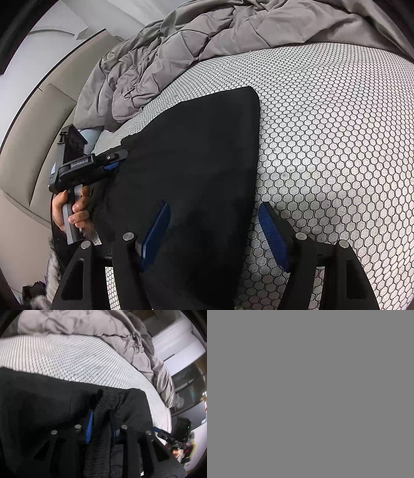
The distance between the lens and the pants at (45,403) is 11.4 centimetres.
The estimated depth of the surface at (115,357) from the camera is 33.7 centimetres.
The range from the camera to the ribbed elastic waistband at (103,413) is 13.8 centimetres.
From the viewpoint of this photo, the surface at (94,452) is 10.1 centimetres away.
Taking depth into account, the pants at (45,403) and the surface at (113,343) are 40.5 centimetres apart.
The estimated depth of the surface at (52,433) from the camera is 6.2 centimetres.
